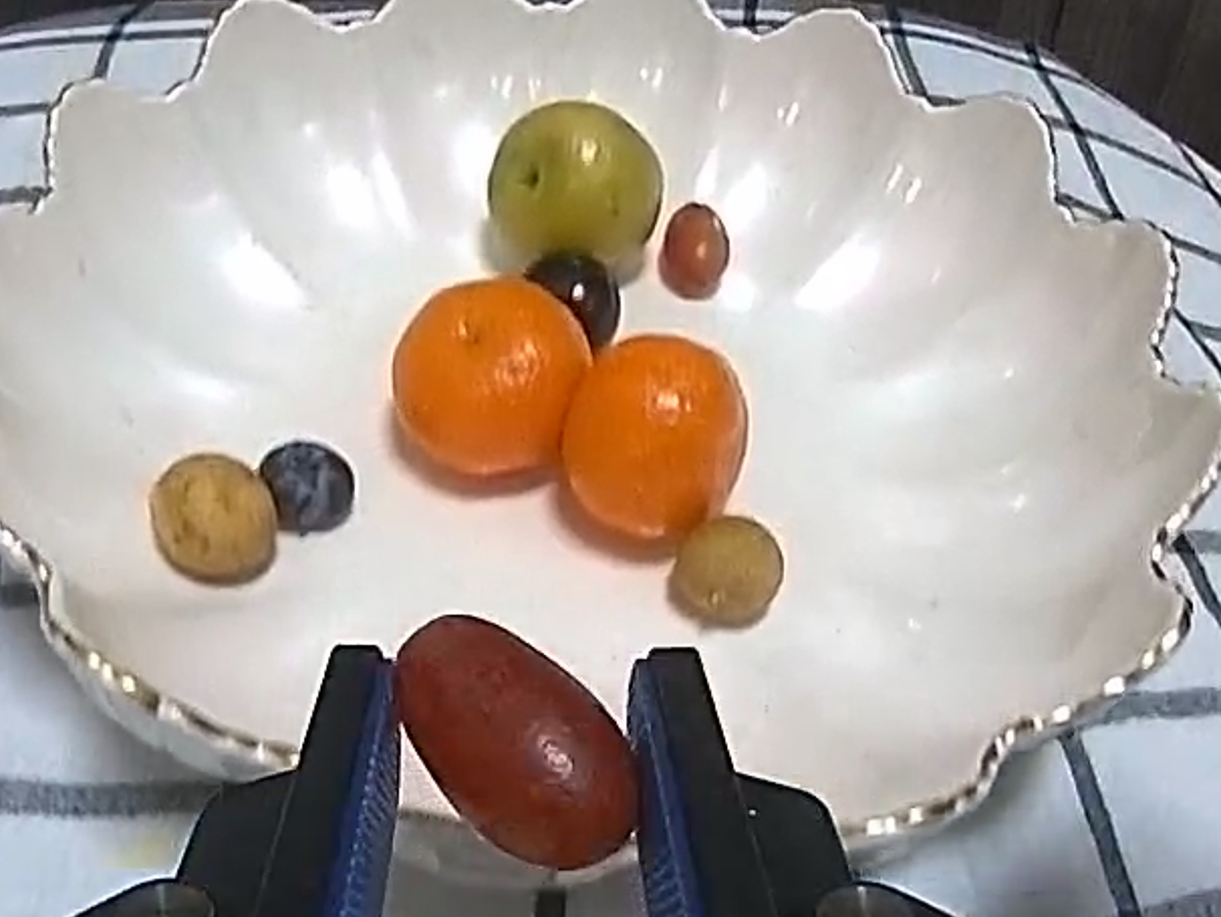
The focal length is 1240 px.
Dragging both straight at the camera, does the small reddish fruit near (694, 250) reach it after the oblong red fruit near (518, 738)?
A: no
B: yes
B
Would a line sliding down from the top of the photo reach the tan round fruit near (216, 516) before the green-yellow fruit near (573, 184)?
A: no
B: yes
A
To make 'the oblong red fruit near (518, 738) is ___ the camera than the tan round fruit near (216, 516)' false, which would you put in the blank, closer to or farther from?
A: closer to
B: farther from
B
With a barrier placed midway between the small reddish fruit near (694, 250) and the tan round fruit near (216, 516), which side of it in the image, left or right, would the arm reach to grab the tan round fruit near (216, 516)?
A: left
B: right
A
For the slowest grab of the tan round fruit near (216, 516), should the gripper parked at the left or right edge of the picture be used?
A: left
B: right
B
Suppose the image were accidentally flipped left-to-right. On which side of centre would the white scalloped bowl near (125, 291) then be, right or left?
A: right
B: left
A
